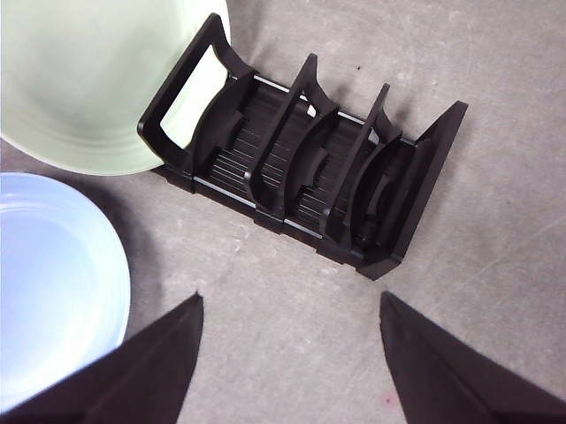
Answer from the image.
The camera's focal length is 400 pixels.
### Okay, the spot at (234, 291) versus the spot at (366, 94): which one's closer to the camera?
The closer one is the spot at (234, 291).

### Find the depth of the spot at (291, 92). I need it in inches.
10.5 inches, roughly.

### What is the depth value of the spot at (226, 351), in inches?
About 11.4 inches.

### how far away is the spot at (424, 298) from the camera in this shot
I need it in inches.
The depth is 11.8 inches.

